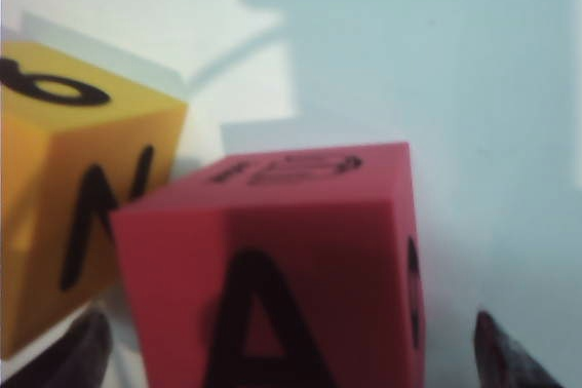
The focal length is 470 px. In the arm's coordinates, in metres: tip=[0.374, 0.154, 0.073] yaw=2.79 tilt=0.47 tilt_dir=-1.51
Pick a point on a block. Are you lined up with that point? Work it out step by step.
Block: at (270, 265)
Where the gripper would land: (290, 321)
Error right in the image ≈ 0.000 m
Error up in the image ≈ 0.017 m
Image right, in the arm's axes = (cos(yaw), sin(yaw)) = (cos(2.79), sin(2.79)) = (-0.939, 0.344)
Image up, in the arm's axes = (-sin(yaw), cos(yaw)) = (-0.344, -0.939)
Move = error right × image right + error up × image up = 0.000 × (-0.939, 0.344) + 0.017 × (-0.344, -0.939) = (-0.006, -0.016) m
Target = tip + move = (0.374, 0.154) + (-0.006, -0.016) = (0.368, 0.138) m
Length of the move = √((-0.006)² + (-0.016)²) = 0.017 m
Lined up (within 0.02 m)? 0.017 < 0.02, so yes
